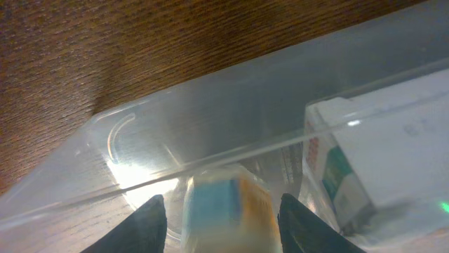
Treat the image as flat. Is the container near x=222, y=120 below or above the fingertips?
Above
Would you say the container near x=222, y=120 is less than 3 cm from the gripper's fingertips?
No
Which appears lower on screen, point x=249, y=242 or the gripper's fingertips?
Point x=249, y=242
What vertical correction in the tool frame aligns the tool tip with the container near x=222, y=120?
Up: 2.5 cm
